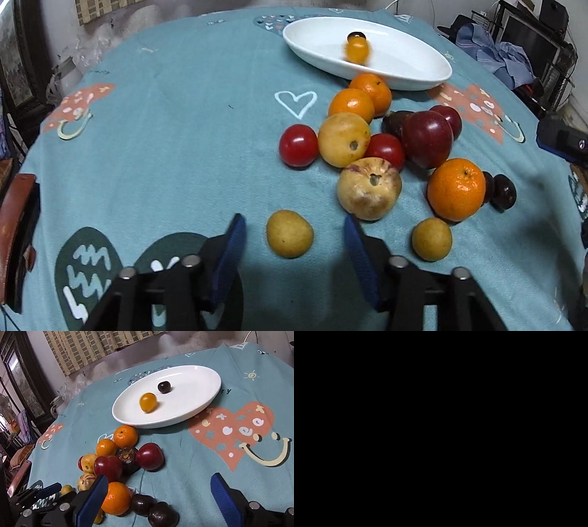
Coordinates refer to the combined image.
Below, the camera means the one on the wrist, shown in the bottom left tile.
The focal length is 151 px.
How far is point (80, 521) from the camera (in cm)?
6.1
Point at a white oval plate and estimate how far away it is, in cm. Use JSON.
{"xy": [199, 407], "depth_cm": 23.5}
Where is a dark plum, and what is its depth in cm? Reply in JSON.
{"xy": [163, 386], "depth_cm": 35.8}
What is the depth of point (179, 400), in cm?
32.6
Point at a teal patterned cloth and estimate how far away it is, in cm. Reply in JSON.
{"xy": [211, 459], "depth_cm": 19.6}
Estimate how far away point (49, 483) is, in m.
0.272
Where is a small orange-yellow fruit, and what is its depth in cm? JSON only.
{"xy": [148, 402], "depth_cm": 31.7}
